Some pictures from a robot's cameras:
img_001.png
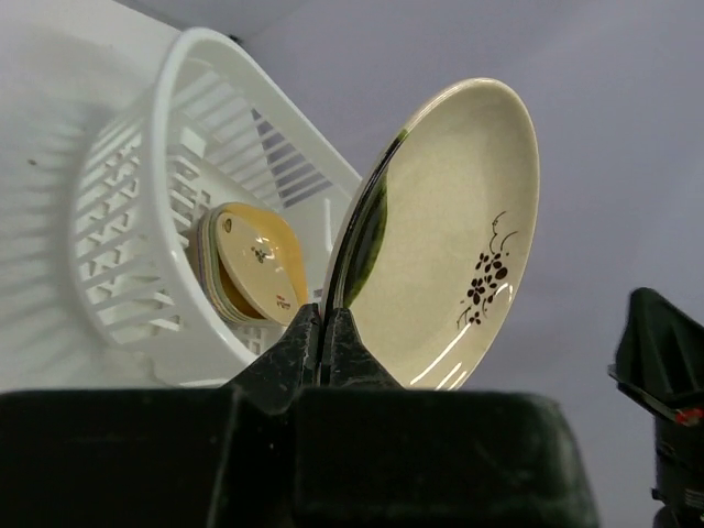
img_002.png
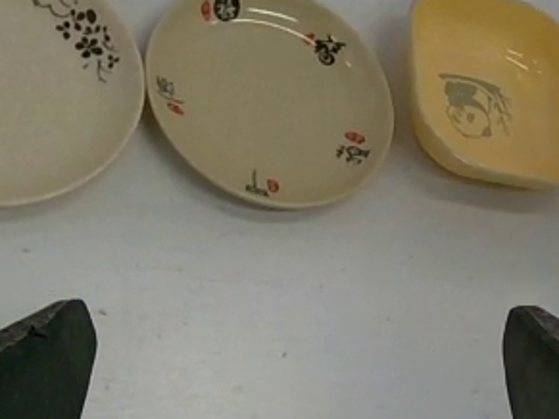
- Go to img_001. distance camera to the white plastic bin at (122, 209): 12.8 inches
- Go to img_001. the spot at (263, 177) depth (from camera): 22.9 inches
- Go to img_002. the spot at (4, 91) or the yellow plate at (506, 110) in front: the spot at (4, 91)
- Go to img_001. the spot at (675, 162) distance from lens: 21.5 inches
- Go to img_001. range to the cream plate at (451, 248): 7.8 inches
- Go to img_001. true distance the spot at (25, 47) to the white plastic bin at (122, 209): 8.8 inches
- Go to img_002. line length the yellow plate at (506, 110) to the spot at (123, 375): 12.5 inches
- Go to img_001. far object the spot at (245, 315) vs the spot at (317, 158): the spot at (317, 158)
